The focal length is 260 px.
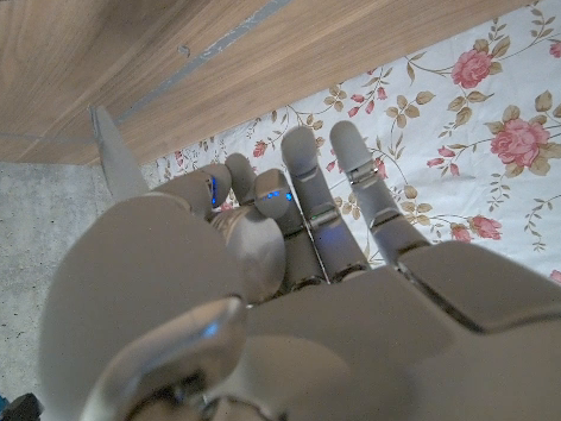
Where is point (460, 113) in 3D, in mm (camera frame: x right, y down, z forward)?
(262, -130, 422)

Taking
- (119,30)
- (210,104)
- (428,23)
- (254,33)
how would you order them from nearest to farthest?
(119,30), (254,33), (428,23), (210,104)

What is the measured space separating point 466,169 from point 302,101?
0.305 meters

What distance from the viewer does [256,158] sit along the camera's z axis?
0.629 metres

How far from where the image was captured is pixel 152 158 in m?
0.803

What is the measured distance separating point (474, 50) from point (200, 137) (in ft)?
1.800

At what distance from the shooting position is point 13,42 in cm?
26.2

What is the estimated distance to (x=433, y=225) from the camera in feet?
1.456

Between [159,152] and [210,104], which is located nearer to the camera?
[210,104]

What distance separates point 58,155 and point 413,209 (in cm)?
82.0

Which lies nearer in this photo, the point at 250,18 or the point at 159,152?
the point at 250,18

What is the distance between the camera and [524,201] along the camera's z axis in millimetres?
390

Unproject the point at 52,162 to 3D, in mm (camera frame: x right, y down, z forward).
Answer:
(-634, -123, 680)

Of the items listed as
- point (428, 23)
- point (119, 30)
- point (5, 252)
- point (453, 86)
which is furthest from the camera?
point (5, 252)

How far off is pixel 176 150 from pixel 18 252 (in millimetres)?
460

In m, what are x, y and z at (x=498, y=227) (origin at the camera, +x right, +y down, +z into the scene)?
(0.305, 0.024, 0.403)

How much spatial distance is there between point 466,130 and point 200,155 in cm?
58.3

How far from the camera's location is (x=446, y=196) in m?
0.433

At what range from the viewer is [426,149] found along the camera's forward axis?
0.445m

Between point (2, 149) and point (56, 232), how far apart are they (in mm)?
225

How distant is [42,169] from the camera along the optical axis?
66.6 centimetres

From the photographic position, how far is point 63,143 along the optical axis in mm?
565

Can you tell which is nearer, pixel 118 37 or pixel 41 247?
pixel 118 37
